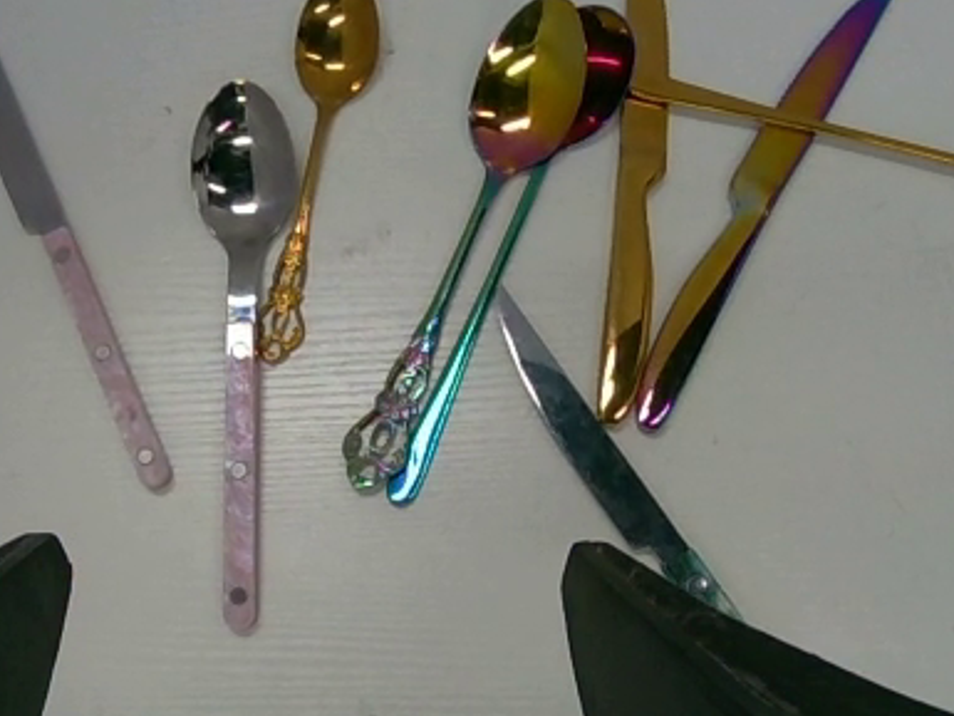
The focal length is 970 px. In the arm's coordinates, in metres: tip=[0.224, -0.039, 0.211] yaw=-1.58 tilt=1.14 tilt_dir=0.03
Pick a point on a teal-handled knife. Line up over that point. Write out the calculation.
Teal-handled knife: at (576, 432)
Spot straight below the gripper: (383, 637)
Offset right in the picture ≈ 0.071 m
Offset up in the picture ≈ 0.074 m
Picture right, in the arm's axes = (cos(yaw), sin(yaw)) = (cos(-1.58), sin(-1.58)) = (-0.009, -1.000)
Picture up, in the arm's axes = (-sin(yaw), cos(yaw)) = (1.000, -0.009)
Move = offset right × picture right + offset up × picture up = 0.071 × (-0.009, -1.000) + 0.074 × (1.000, -0.009) = (0.073, -0.072) m
Goal = tip + move = (0.224, -0.039) + (0.073, -0.072) = (0.297, -0.111) m
Distance to move = √(0.073² + (-0.072)²) = 0.103 m
Lined up already (within 0.02 m)? 0.103 ≥ 0.02, so no
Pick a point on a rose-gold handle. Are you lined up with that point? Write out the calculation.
Rose-gold handle: at (147, 457)
Spot straight below the gripper: (383, 637)
Offset right in the picture ≈ -0.090 m
Offset up in the picture ≈ 0.067 m
Picture right, in the arm's axes = (cos(yaw), sin(yaw)) = (cos(-1.58), sin(-1.58)) = (-0.009, -1.000)
Picture up, in the arm's axes = (-sin(yaw), cos(yaw)) = (1.000, -0.009)
Move = offset right × picture right + offset up × picture up = -0.090 × (-0.009, -1.000) + 0.067 × (1.000, -0.009) = (0.068, 0.089) m
Goal = tip + move = (0.224, -0.039) + (0.068, 0.089) = (0.292, 0.050) m
Distance to move = √(0.068² + 0.089²) = 0.112 m
Lined up (within 0.02 m)? 0.112 ≥ 0.02, so no
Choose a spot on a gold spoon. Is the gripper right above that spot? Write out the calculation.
Gold spoon: at (340, 23)
Spot straight below the gripper: (383, 637)
Offset right in the picture ≈ -0.015 m
Offset up in the picture ≈ 0.238 m
Picture right, in the arm's axes = (cos(yaw), sin(yaw)) = (cos(-1.58), sin(-1.58)) = (-0.009, -1.000)
Picture up, in the arm's axes = (-sin(yaw), cos(yaw)) = (1.000, -0.009)
Move = offset right × picture right + offset up × picture up = -0.015 × (-0.009, -1.000) + 0.238 × (1.000, -0.009) = (0.238, 0.013) m
Goal = tip + move = (0.224, -0.039) + (0.238, 0.013) = (0.462, -0.026) m
Distance to move = √(0.238² + 0.013²) = 0.238 m
Lined up (within 0.02 m)? 0.238 ≥ 0.02, so no
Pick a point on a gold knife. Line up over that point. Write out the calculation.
Gold knife: at (643, 130)
Spot straight below the gripper: (383, 637)
Offset right in the picture ≈ 0.103 m
Offset up in the picture ≈ 0.195 m
Picture right, in the arm's axes = (cos(yaw), sin(yaw)) = (cos(-1.58), sin(-1.58)) = (-0.009, -1.000)
Picture up, in the arm's axes = (-sin(yaw), cos(yaw)) = (1.000, -0.009)
Move = offset right × picture right + offset up × picture up = 0.103 × (-0.009, -1.000) + 0.195 × (1.000, -0.009) = (0.194, -0.105) m
Goal = tip + move = (0.224, -0.039) + (0.194, -0.105) = (0.418, -0.144) m
Distance to move = √(0.194² + (-0.105)²) = 0.221 m
Lined up already (within 0.02 m)? 0.221 ≥ 0.02, so no
